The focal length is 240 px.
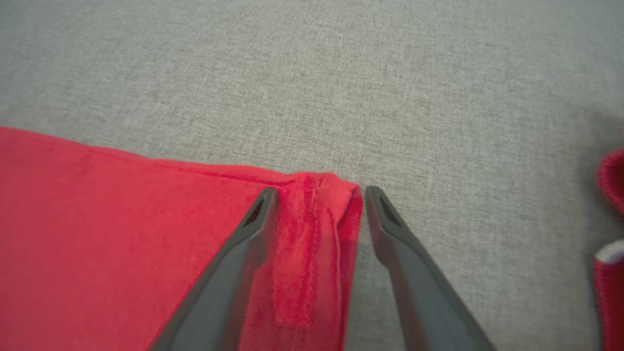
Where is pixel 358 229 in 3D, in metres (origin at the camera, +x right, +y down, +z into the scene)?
(0.019, 0.023, 0.099)

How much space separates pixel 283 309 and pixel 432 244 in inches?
2.50

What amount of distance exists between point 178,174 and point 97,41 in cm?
11.6

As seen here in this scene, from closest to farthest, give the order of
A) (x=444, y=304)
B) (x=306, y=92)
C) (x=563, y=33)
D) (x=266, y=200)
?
(x=444, y=304) < (x=266, y=200) < (x=306, y=92) < (x=563, y=33)

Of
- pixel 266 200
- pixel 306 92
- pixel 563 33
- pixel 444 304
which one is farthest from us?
pixel 563 33

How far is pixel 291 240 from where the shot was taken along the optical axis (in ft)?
0.31

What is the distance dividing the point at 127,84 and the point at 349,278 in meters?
0.15

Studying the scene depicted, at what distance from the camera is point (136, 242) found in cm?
9.7

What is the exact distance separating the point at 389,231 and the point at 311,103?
73 mm

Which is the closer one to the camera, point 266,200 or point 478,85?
point 266,200

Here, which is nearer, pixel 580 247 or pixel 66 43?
pixel 580 247

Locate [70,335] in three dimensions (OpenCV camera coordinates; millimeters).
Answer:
(-92, 62, 85)

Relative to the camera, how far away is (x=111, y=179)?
0.11 meters

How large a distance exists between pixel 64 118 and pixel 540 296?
0.777ft

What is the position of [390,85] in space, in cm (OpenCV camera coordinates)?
(4.1, -4.6, 12.4)

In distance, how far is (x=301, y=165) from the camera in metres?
0.11

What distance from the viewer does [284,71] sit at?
5.04 inches

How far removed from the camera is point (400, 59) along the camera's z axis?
131 mm

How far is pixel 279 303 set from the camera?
8.9cm

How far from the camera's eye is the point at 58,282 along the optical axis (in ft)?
0.30

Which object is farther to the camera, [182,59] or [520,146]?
[182,59]

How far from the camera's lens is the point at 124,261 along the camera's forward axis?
3.67 inches

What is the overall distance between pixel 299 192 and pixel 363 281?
0.04 m
